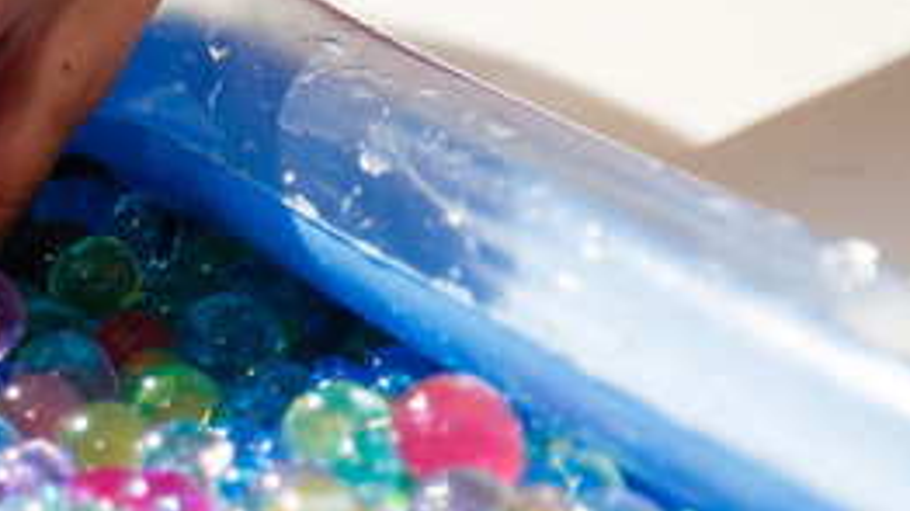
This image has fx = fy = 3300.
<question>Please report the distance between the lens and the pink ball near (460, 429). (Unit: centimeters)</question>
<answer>The camera is 53.4 centimeters from the pink ball near (460, 429).</answer>
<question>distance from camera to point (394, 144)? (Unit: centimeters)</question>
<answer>Point (394, 144) sits about 57.0 centimeters away.</answer>
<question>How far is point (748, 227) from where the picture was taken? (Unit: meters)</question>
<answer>Roughly 0.529 meters from the viewpoint.</answer>
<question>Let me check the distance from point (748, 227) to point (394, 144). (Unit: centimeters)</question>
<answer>Around 7.0 centimeters, point to point.</answer>
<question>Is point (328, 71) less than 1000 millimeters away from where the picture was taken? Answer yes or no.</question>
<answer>Yes</answer>
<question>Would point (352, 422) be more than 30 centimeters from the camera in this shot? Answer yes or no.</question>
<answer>Yes</answer>
